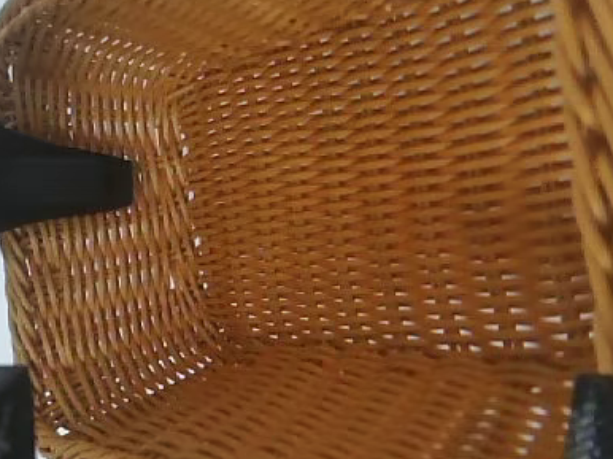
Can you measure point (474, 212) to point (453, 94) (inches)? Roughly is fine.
2 in

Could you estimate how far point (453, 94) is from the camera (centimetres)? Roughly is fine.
31 cm

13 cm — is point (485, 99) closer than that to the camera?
no

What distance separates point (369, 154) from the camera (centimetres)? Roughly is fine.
34 cm

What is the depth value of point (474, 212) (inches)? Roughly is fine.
12 in

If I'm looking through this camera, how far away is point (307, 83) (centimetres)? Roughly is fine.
36 cm

